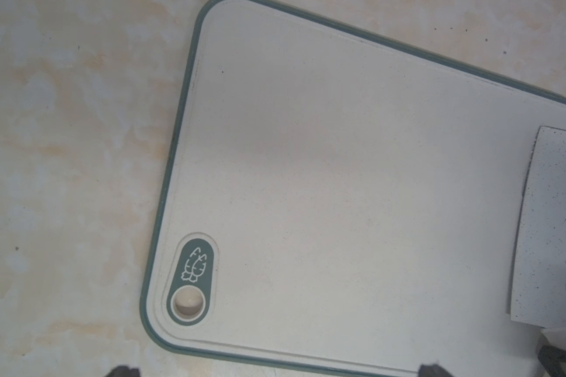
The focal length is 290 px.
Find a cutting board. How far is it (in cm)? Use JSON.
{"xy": [338, 202], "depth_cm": 25.9}
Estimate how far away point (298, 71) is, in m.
0.256
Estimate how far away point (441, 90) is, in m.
0.277
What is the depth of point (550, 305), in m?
0.291
